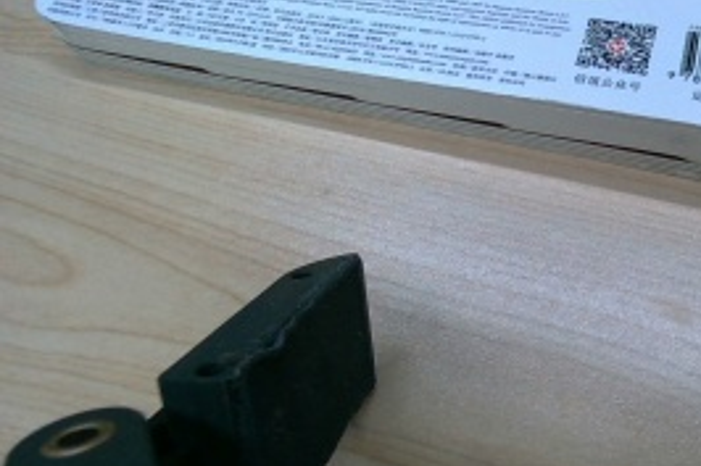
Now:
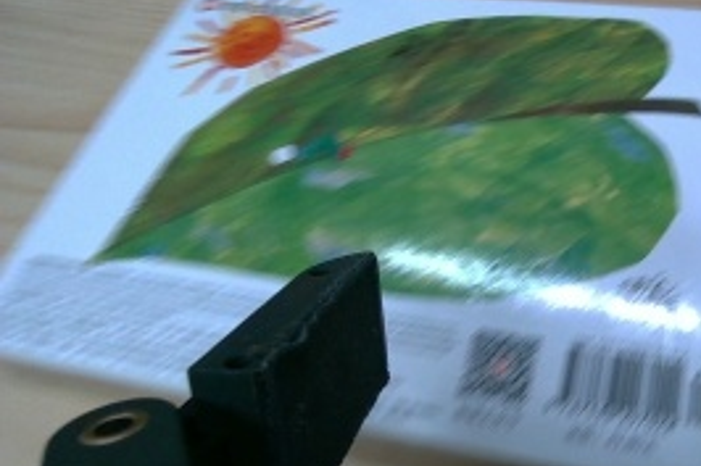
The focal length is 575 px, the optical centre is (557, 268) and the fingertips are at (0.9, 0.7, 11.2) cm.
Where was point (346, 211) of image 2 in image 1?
out of view
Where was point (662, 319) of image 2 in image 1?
out of view
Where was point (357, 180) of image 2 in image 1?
out of view
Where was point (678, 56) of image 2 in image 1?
out of view
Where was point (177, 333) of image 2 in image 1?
[274, 13]
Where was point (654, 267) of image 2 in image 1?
out of view
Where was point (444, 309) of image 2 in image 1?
[555, 2]
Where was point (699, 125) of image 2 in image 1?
out of view
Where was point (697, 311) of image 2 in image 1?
out of view
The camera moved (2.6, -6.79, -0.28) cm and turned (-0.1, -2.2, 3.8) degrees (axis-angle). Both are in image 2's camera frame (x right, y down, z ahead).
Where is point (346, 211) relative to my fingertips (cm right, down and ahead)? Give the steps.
Match in image 1: out of view, so can't triangulate
Depth ≈ 14.4 cm
Right of the camera = (x - centre x) * depth / focal length = (346 - 557) * 14.4 / 575 = -5.3 cm
Down from the camera = (y - centre y) * depth / focal length = (211 - 268) * 14.4 / 575 = -1.4 cm
From the fingertips = (right, down, depth) - fingertips = (-5.3, -1.4, 14.4) - (0.9, 0.7, 11.2) = (-6.2, -2.1, 3.2) cm
Between the fingers? no
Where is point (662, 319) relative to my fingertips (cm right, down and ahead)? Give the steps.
Match in image 1: out of view, so can't triangulate
Depth ≈ 12.1 cm
Right of the camera = (x - centre x) * depth / focal length = (662 - 557) * 12.1 / 575 = 2.2 cm
Down from the camera = (y - centre y) * depth / focal length = (319 - 268) * 12.1 / 575 = 1.1 cm
From the fingertips = (right, down, depth) - fingertips = (2.2, 1.1, 12.1) - (0.9, 0.7, 11.2) = (1.3, 0.4, 0.9) cm
Between the fingers? maybe
